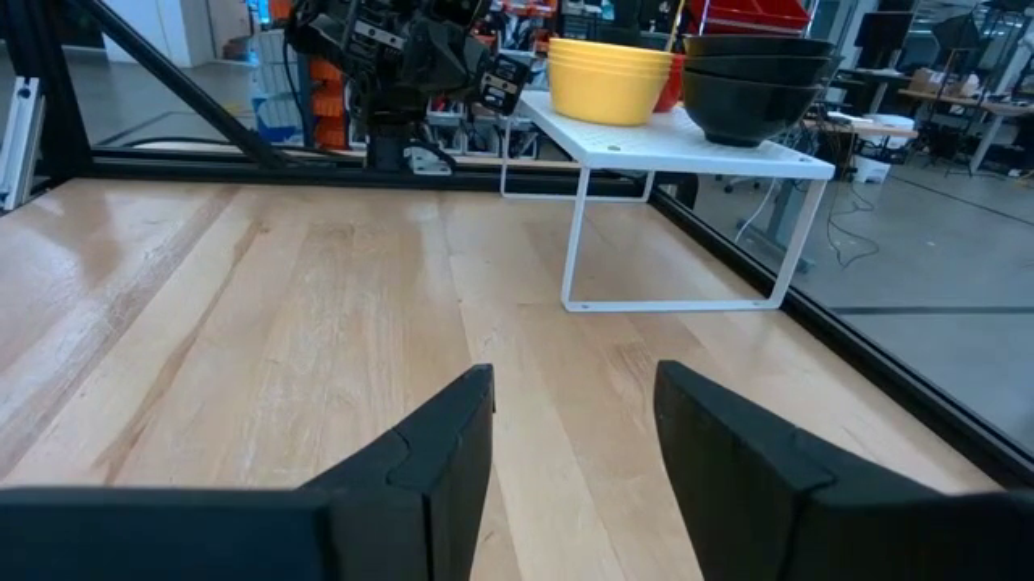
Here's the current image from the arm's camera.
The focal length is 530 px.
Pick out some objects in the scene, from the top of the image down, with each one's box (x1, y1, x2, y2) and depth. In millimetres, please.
- black monitor: [855, 11, 914, 52], 3709 mm
- black bowl: [685, 36, 835, 56], 416 mm
- yellow bowl: [549, 37, 672, 65], 453 mm
- red bowl: [654, 55, 685, 113], 600 mm
- black bowl: [685, 56, 840, 87], 392 mm
- yellow bowl: [548, 58, 667, 126], 474 mm
- black bowl: [683, 69, 822, 147], 422 mm
- wooden desk: [900, 90, 1034, 173], 3996 mm
- white metal shelf rack: [515, 92, 834, 313], 447 mm
- wooden desk: [805, 119, 918, 139], 2333 mm
- wooden desk: [0, 179, 995, 581], 361 mm

